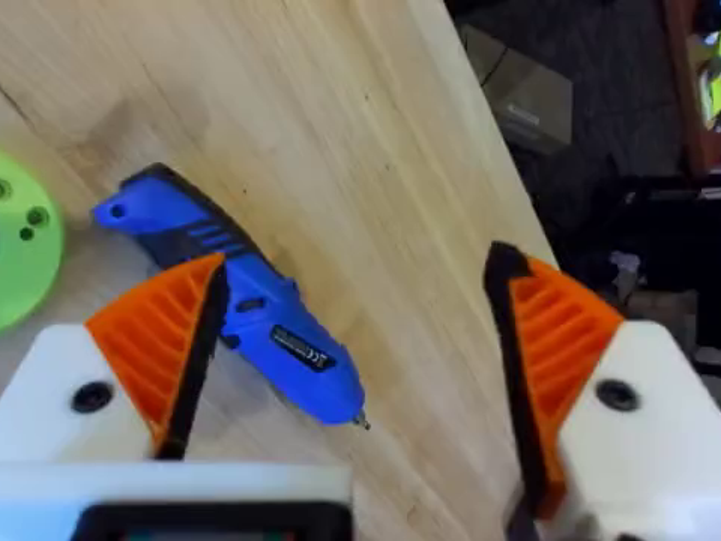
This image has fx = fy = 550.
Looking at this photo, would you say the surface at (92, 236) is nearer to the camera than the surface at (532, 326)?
no
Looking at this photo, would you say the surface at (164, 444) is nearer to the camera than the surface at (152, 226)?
yes
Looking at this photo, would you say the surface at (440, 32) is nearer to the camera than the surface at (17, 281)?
no
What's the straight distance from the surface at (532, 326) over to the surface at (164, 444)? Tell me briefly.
Around 9.1 centimeters, point to point.
